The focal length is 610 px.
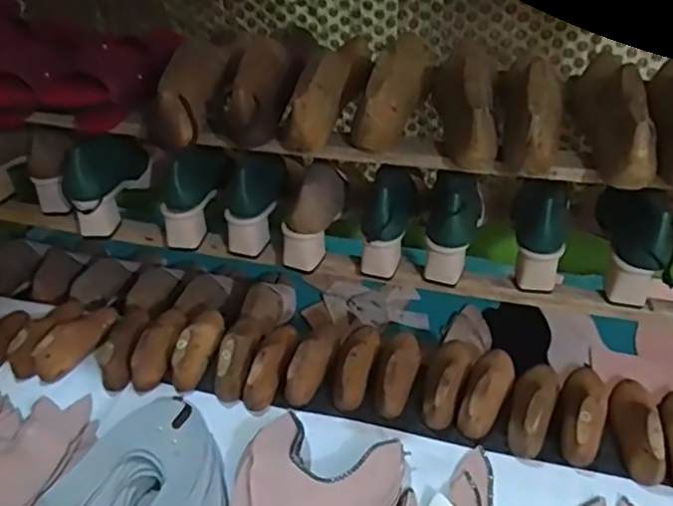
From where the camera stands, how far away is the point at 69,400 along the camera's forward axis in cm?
83.9

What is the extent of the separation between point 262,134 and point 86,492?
1.433 ft

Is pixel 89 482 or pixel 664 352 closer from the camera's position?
pixel 89 482

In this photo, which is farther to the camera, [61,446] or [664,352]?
[664,352]

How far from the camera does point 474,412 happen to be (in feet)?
2.359

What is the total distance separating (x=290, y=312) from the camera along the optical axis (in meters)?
1.076

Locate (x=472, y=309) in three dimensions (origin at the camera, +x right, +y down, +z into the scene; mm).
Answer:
(243, 100, 1096)

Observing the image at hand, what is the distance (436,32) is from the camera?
0.937 m

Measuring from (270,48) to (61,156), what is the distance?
0.389 m

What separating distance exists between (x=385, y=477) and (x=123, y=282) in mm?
644

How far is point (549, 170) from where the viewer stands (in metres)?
0.647

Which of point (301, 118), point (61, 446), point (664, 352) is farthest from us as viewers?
point (664, 352)

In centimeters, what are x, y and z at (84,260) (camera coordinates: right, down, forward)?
(-47.5, 1.4, 115.6)

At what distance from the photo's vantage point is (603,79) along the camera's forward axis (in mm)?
681

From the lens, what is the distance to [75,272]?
44.05 inches

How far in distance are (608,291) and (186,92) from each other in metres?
0.561

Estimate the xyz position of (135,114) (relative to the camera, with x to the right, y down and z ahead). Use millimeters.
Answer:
(-254, -176, 777)

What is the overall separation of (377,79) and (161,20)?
0.547m

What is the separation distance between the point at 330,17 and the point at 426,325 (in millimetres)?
538

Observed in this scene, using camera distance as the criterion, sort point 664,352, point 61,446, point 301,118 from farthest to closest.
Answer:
point 664,352 → point 61,446 → point 301,118

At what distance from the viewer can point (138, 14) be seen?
105.7 cm

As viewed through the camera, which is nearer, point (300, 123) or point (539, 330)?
point (300, 123)

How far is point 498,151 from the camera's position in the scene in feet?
2.157
